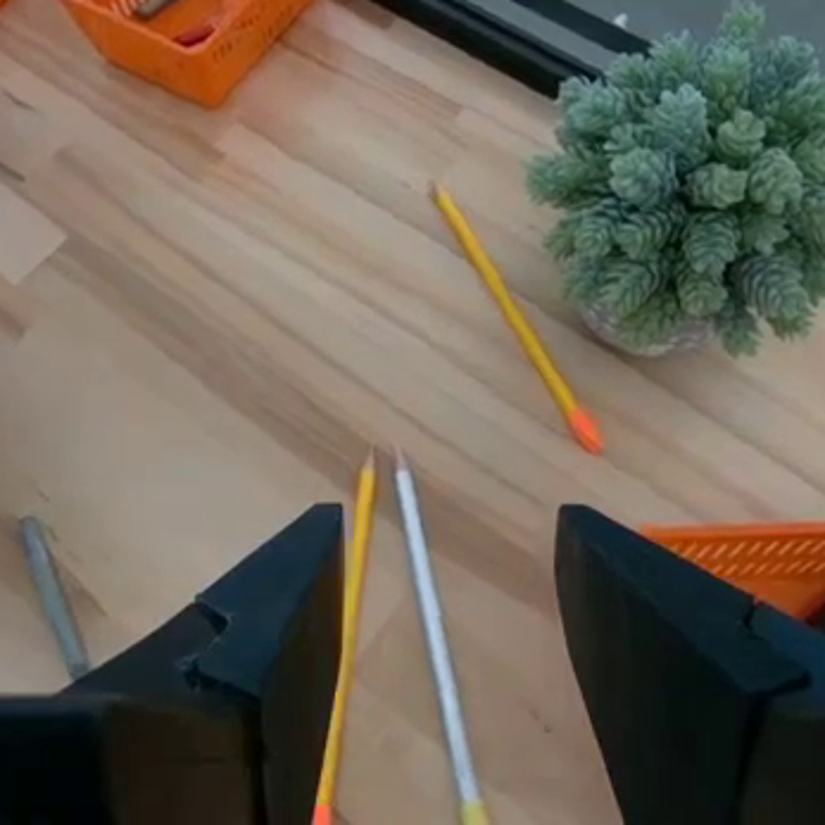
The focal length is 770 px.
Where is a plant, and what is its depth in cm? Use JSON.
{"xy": [707, 191], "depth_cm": 29.4}
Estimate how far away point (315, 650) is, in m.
0.081
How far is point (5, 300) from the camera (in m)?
0.417
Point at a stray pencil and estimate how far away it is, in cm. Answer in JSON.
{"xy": [431, 626], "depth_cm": 34.6}
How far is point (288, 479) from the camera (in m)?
0.377
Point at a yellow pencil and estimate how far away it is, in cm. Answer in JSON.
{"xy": [586, 429], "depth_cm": 38.3}
